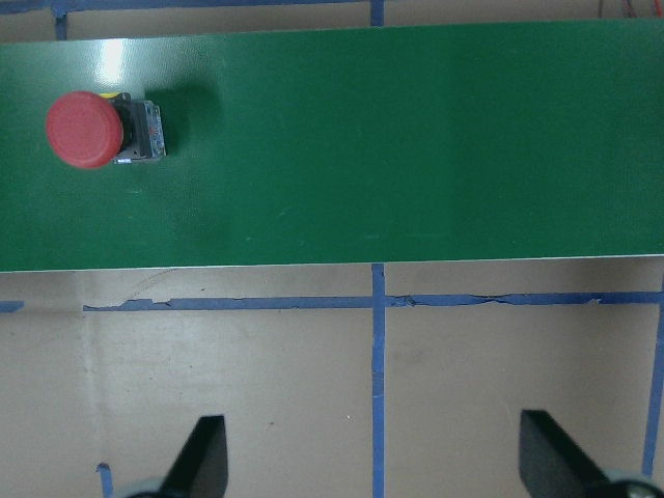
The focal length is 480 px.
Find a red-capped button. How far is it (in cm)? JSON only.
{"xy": [84, 125], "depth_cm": 24.9}
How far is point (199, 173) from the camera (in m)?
0.32
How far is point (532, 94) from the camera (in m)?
0.30
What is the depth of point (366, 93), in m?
0.31
